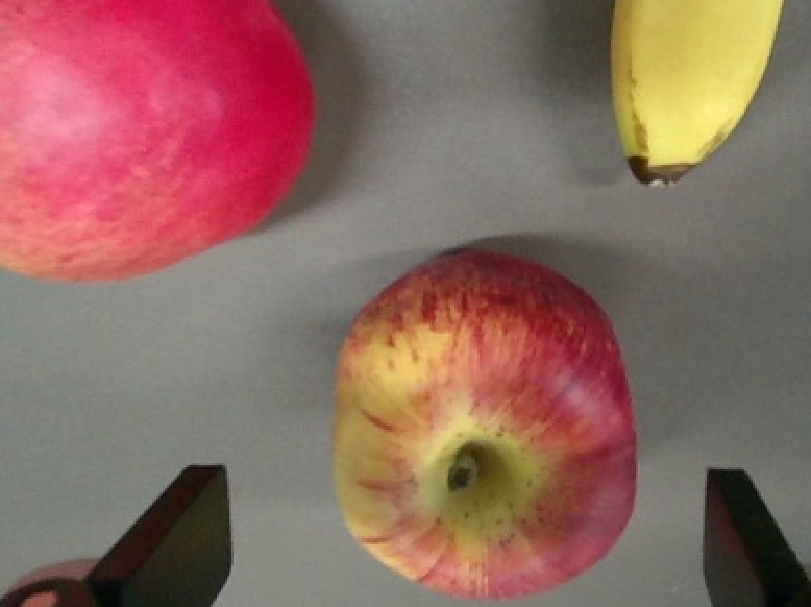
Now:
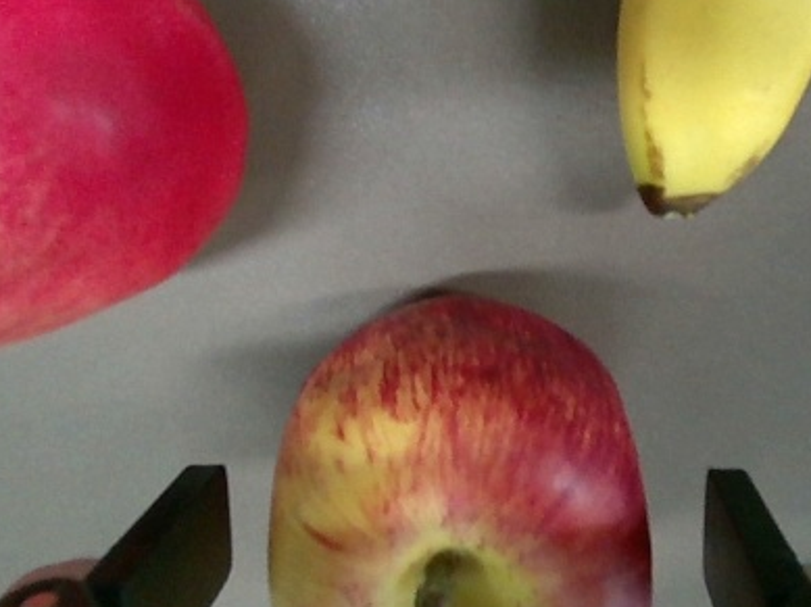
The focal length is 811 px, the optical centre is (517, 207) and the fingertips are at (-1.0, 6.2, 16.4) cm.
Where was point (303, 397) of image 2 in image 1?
[357, 325]
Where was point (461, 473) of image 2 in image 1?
[485, 372]
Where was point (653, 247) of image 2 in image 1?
[642, 214]
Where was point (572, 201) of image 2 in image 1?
[575, 177]
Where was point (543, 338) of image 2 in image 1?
[550, 281]
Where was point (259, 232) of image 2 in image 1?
[318, 201]
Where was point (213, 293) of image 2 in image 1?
[278, 251]
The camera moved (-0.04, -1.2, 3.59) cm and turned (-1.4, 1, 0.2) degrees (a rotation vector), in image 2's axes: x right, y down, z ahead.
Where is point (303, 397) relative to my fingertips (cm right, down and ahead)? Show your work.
Same point in image 1: (357, 325)
Lens distortion: small
Corrected for the turn = (357, 325) rotated by (1.4, -1, -0.2) degrees = (343, 306)
Shift in y = 306 − 397 = -91 px
Pixels from centre = 306 − 207 = 99 px
Depth = (focal length × move down − pixels from centre × move ahead) ÷ shift = (811 × (-1.2) − 99 × 3.59) ÷ (-91) = (-973.2 − 355.41) ÷ (-91) = -1328.61 ÷ (-91) = 14.6 cm
Right of the camera = (x − centre x) × depth ÷ focal length = (303 − 517) × 14.6 ÷ 811 = -3.9 cm
Down from the camera = (y − centre y) × depth ÷ focal length = (397 − 207) × 14.6 ÷ 811 = 3.4 cm
From the fingertips = (right, down, depth) − fingertips = (-3.9, 3.4, 14.6) − (-1.0, 6.2, 16.4) = (-2.9, -2.8, -1.8) cm
Is that point where the fingertips would close? no
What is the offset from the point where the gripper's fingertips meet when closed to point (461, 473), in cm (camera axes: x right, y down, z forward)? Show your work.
Same point in image 1: (485, 372)
Lens distortion: small
Corrected for the turn = (485, 372) rotated by (1.4, -1, -0.2) degrees = (472, 352)
Shift in y = 352 − 473 = -121 px
Pixels from centre = 352 − 207 = 145 px
Depth = (focal length × move down − pixels from centre × move ahead) ÷ shift = (811 × (-1.2) − 145 × 3.59) ÷ (-121) = (-973.2 − 520.55) ÷ (-121) = -1493.75 ÷ (-121) = 12.3 cm
Right of the camera = (x − centre x) × depth ÷ focal length = (461 − 517) × 12.3 ÷ 811 = -0.8 cm
Down from the camera = (y − centre y) × depth ÷ focal length = (473 − 207) × 12.3 ÷ 811 = 4.0 cm
From the fingertips = (right, down, depth) − fingertips = (-0.8, 4.0, 12.3) − (-1.0, 6.2, 16.4) = (0.2, -2.2, -4.1) cm
Is that point where the fingertips would close? no
